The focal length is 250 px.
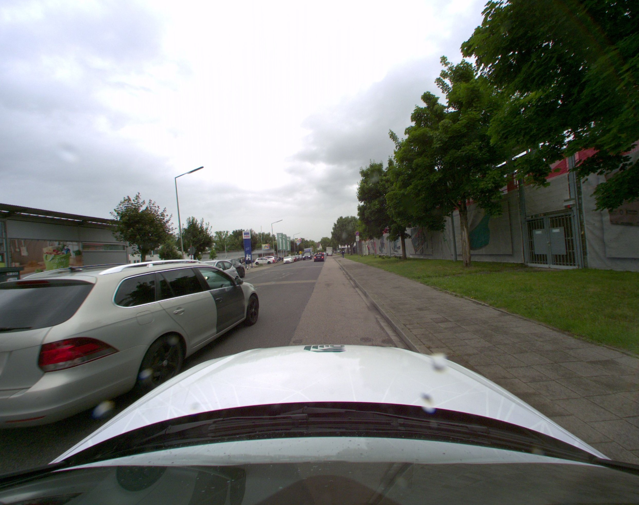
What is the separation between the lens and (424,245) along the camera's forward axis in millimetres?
22258

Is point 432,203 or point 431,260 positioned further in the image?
point 431,260

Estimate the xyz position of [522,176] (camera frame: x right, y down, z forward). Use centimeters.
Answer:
(478, -177, 580)

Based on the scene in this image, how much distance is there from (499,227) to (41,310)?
50.6 feet

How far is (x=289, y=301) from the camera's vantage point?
7649 mm

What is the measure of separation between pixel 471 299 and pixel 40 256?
2161cm

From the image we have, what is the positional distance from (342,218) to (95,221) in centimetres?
5430

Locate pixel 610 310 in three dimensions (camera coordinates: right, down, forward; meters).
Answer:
(4.66, 0.91, 3.95)

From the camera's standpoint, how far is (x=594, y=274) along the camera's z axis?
676 centimetres

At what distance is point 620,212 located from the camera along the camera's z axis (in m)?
7.21

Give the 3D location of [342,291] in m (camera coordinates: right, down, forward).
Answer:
(0.87, 1.47, 9.46)

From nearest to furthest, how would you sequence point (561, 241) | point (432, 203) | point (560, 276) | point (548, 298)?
point (548, 298) < point (560, 276) < point (561, 241) < point (432, 203)

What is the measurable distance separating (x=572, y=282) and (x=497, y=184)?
545 cm

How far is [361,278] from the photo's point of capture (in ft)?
40.7

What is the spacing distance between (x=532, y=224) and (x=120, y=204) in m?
23.4

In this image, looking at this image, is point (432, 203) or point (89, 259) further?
point (89, 259)

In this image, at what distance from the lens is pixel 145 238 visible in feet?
57.8

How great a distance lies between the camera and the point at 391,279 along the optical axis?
10.8 metres

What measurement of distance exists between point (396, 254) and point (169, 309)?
30.9 metres

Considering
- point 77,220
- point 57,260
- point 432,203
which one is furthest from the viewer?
point 77,220

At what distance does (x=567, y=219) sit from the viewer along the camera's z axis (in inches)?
348

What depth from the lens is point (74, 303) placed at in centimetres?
211
